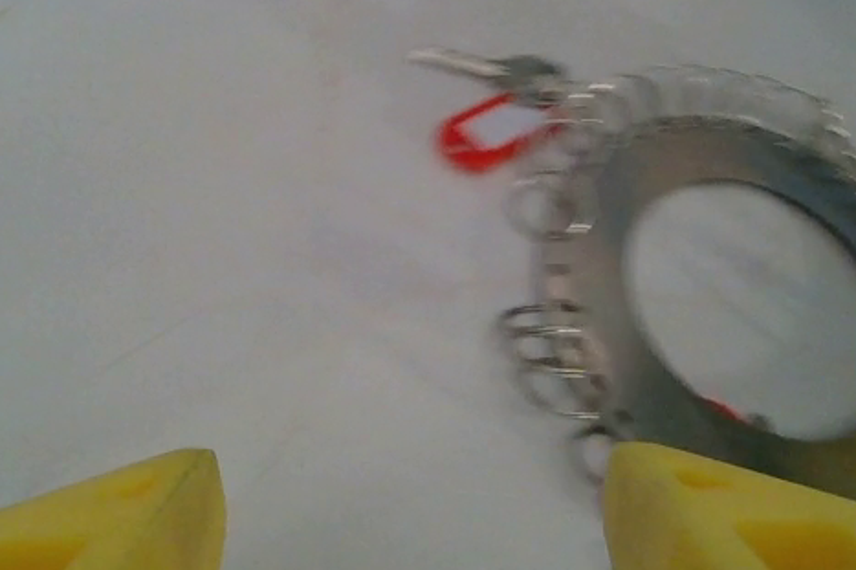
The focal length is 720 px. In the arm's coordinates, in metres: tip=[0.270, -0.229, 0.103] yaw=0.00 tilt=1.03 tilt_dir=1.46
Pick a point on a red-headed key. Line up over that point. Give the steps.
Red-headed key: at (477, 136)
Where the gripper would land: (345, 565)
Error right in the image: about 0.038 m
Error up in the image: about 0.127 m
Image right, in the arm's axes = (cos(yaw), sin(yaw)) = (cos(0.00), sin(0.00)) = (1.000, 0.000)
Image up, in the arm's axes = (-sin(yaw), cos(yaw)) = (0.000, 1.000)
Move = error right * image right + error up * image up = 0.038 * (1.000, 0.000) + 0.127 * (0.000, 1.000) = (0.038, 0.127) m
New position = tip + move = (0.270, -0.229) + (0.038, 0.127) = (0.308, -0.102) m
Distance to move = sqrt(0.038^2 + 0.127^2) = 0.133 m
Lined up before moving (within 0.02 m)? 0.133 >= 0.02, so no
